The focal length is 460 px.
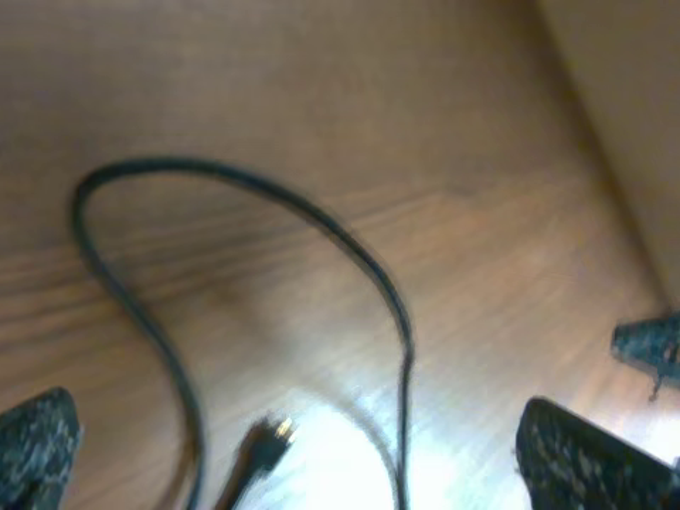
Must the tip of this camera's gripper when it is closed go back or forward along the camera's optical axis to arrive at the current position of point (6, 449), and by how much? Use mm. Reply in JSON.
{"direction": "back", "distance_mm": 28}

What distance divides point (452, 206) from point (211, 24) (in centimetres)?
24.5

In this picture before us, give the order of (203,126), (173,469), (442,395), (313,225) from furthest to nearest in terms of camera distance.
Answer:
(442,395) → (313,225) → (203,126) → (173,469)

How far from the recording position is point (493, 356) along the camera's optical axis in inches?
15.46

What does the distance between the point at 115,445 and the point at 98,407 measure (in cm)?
1.8

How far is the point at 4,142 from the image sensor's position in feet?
0.649

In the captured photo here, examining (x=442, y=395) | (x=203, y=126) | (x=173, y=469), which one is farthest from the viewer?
(x=442, y=395)

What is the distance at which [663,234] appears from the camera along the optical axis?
716 mm

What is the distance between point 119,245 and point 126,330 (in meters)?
0.042

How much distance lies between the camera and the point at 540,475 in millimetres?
91

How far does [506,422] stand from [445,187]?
8.00 inches

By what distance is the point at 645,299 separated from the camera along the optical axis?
0.658 metres

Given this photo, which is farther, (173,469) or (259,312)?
(259,312)

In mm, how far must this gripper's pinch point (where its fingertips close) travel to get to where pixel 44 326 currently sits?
151

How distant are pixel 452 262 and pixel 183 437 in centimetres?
25.8

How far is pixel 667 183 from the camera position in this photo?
698 mm

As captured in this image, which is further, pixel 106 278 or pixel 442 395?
pixel 442 395

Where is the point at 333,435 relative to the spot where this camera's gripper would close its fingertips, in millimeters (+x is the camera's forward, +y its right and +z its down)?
(174, 4, 72)

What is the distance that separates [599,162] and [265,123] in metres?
0.589

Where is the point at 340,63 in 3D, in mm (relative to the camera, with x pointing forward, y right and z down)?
(373, 0, -155)

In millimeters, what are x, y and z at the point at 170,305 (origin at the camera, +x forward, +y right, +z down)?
(227, -86, 25)

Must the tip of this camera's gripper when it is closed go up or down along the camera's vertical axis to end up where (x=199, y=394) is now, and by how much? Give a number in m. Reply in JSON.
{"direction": "down", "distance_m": 0.035}

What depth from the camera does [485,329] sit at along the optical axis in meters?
0.396

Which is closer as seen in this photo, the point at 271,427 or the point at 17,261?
the point at 17,261

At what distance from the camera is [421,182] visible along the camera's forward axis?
0.397 m

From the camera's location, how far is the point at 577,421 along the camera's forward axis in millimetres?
84

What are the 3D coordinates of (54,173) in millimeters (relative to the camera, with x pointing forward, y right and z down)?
(208, -135, -39)
